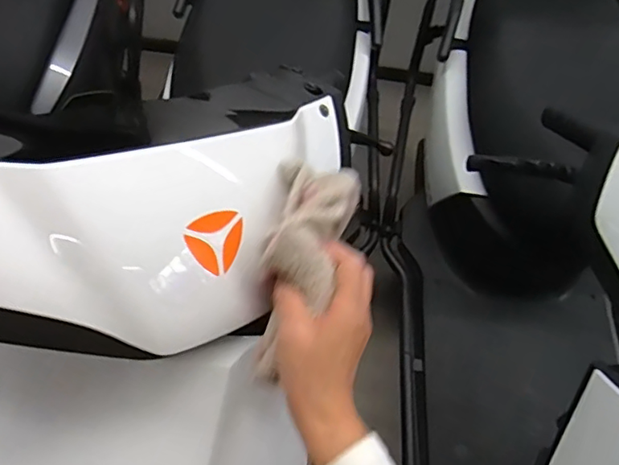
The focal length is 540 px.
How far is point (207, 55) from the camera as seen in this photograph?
0.982 meters

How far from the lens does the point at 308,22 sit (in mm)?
1036

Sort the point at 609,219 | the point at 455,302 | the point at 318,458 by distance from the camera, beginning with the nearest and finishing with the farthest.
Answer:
the point at 318,458 < the point at 609,219 < the point at 455,302

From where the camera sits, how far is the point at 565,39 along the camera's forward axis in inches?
37.09

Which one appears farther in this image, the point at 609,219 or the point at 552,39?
the point at 552,39

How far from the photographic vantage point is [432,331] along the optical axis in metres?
1.162

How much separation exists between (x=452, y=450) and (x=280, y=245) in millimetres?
801

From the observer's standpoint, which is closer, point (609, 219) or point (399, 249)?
point (609, 219)

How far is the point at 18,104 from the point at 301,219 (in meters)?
0.867

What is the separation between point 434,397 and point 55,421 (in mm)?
790

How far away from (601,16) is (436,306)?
62.4 cm

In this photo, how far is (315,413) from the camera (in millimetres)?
372

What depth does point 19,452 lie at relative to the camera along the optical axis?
0.514 meters

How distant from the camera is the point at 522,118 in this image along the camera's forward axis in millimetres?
977

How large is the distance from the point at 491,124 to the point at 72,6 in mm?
886

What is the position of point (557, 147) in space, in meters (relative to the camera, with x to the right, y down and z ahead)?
(0.421, -0.144, 0.920)

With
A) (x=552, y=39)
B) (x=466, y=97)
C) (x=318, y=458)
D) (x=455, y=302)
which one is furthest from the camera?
(x=455, y=302)

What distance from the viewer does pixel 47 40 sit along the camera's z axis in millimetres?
1060

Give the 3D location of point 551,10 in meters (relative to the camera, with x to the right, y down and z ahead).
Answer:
(0.423, -0.386, 0.944)

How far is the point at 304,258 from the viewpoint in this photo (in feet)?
1.293

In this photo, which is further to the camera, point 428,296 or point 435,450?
point 428,296

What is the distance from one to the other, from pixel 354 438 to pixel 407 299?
2.563 feet

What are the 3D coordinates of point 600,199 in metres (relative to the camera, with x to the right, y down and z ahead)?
(0.272, -0.030, 0.506)
